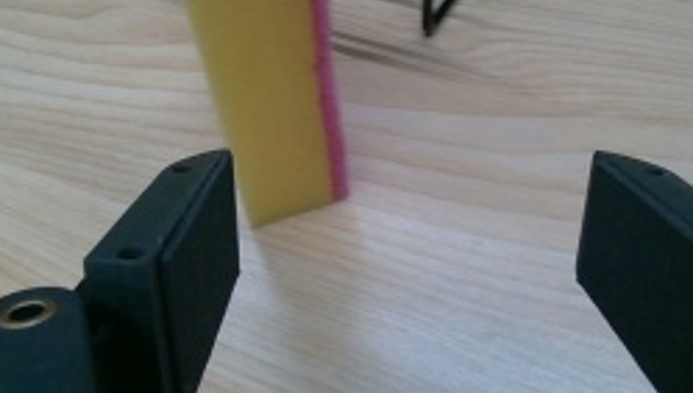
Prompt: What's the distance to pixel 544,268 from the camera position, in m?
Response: 0.16 m.

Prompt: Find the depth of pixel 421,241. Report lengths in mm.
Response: 169 mm.

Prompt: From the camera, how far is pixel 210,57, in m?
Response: 0.13 m.

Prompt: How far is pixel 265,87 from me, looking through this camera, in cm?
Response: 14 cm.

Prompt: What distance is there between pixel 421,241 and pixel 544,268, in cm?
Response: 3 cm.

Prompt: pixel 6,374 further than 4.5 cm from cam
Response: Yes.

